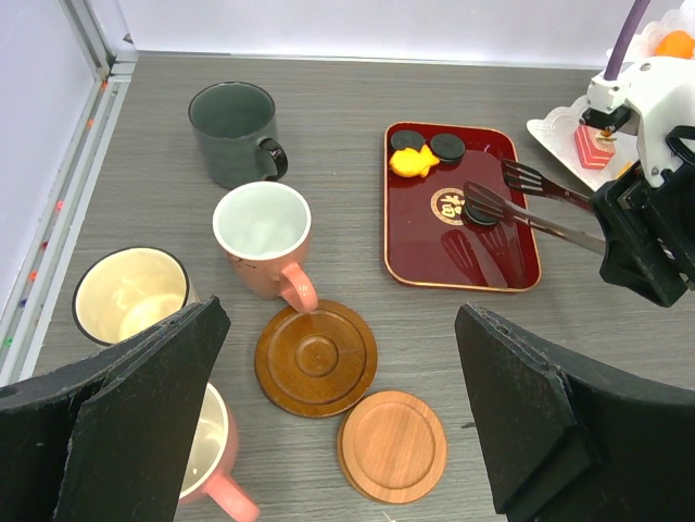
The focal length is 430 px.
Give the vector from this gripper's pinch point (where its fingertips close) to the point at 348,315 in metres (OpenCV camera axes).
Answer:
(0.003, 0.031, 0.254)

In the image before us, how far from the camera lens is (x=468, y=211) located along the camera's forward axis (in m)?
0.49

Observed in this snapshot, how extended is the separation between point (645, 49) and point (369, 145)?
1.059ft

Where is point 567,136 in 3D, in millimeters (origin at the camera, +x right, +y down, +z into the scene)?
(299, -173, 577)

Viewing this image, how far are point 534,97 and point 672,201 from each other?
0.41 metres

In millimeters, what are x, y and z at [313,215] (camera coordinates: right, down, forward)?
(-40, -54, 487)

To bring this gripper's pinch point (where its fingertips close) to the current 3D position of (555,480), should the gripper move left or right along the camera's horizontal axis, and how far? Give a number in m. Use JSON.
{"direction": "right", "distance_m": 0.044}

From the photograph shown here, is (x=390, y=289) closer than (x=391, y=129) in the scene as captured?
Yes

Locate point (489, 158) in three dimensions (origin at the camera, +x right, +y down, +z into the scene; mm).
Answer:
(182, -136, 551)

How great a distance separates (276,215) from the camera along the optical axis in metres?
0.40

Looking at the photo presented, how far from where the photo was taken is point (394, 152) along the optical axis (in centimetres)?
53.1

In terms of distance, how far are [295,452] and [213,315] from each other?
10.05 inches

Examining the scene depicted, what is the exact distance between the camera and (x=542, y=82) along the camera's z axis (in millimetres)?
648

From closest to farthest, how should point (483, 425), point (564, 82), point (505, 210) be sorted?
point (483, 425) < point (505, 210) < point (564, 82)

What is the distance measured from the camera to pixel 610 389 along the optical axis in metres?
0.07

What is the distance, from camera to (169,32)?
621 mm

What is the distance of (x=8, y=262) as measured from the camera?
0.46 meters

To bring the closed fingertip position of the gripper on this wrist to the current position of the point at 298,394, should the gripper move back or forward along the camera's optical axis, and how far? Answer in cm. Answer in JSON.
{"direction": "forward", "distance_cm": 21.8}

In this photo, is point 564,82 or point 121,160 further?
point 564,82

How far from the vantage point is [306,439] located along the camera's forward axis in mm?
365

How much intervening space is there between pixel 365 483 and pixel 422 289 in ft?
0.64

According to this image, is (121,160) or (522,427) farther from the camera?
(121,160)

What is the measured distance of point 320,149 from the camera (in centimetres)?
54.2

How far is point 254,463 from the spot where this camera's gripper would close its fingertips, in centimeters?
26.3

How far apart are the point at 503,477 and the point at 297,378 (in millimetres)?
282

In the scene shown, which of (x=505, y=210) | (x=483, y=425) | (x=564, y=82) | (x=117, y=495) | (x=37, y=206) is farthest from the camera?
(x=564, y=82)

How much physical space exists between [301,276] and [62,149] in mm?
427
